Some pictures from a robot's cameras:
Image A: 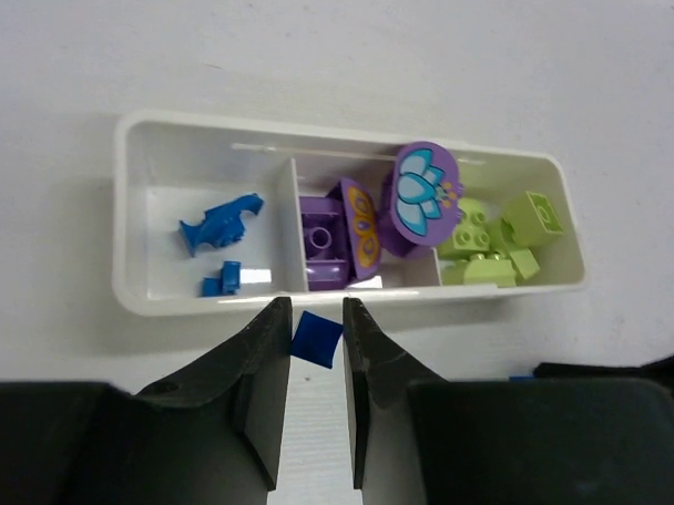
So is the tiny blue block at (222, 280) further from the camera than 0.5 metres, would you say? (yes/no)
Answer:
No.
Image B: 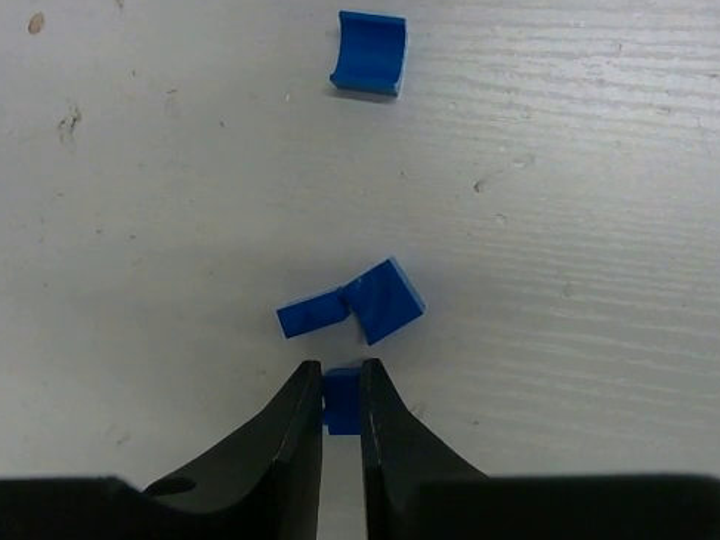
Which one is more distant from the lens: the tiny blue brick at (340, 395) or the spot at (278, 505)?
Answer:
The tiny blue brick at (340, 395).
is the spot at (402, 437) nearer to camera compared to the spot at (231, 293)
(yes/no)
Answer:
Yes.
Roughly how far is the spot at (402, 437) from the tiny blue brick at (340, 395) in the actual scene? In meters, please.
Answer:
0.059 metres.
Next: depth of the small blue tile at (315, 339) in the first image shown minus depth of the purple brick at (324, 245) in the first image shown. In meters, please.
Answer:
-0.127 metres.
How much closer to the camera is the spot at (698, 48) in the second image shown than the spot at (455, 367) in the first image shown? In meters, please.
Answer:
0.164 metres.
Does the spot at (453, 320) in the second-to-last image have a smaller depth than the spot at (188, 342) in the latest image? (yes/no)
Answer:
No.
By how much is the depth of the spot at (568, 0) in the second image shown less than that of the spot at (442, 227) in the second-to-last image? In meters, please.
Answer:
0.100 metres.
